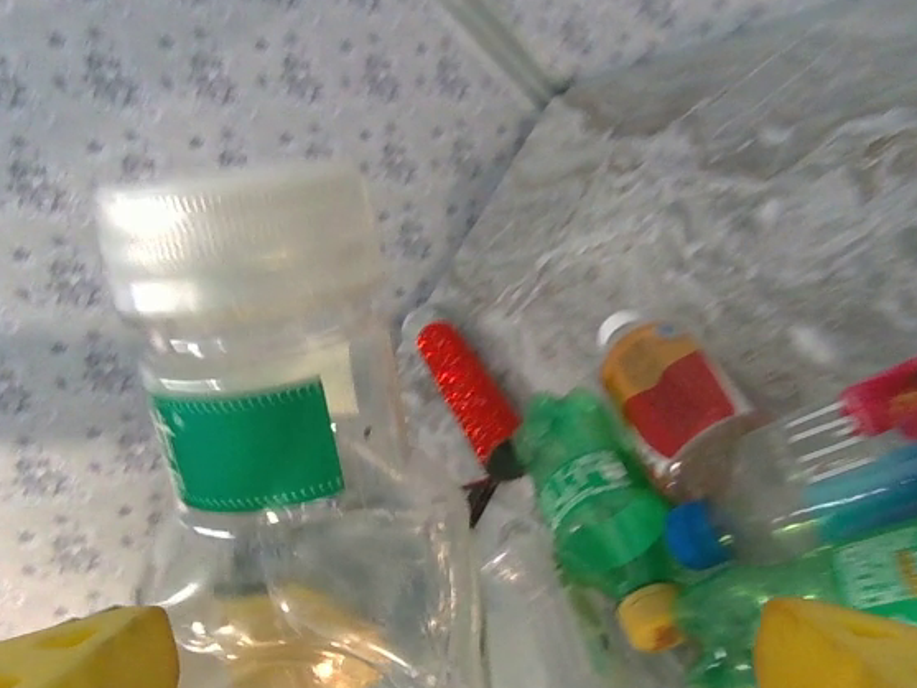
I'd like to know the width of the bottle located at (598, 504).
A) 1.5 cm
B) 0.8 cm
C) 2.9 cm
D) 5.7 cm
D)

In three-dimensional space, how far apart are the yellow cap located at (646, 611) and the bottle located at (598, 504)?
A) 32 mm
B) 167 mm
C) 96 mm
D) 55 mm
D)

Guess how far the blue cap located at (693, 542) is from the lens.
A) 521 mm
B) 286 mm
B)

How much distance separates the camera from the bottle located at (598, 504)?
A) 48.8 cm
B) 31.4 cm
B)

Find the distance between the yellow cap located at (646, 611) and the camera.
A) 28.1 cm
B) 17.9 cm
A)

